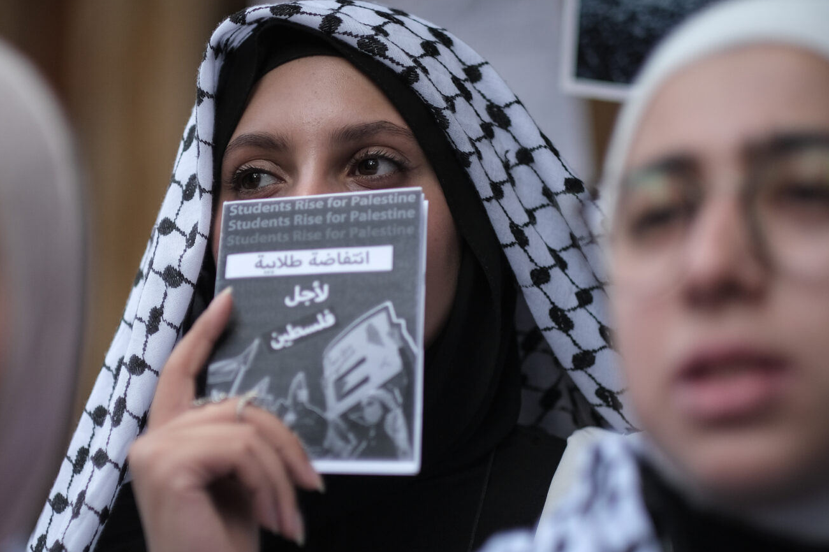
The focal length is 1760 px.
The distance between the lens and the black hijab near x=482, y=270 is 36.3 inches.
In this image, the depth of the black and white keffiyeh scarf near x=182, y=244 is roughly 35.4 inches.
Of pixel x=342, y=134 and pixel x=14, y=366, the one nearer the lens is pixel x=14, y=366.
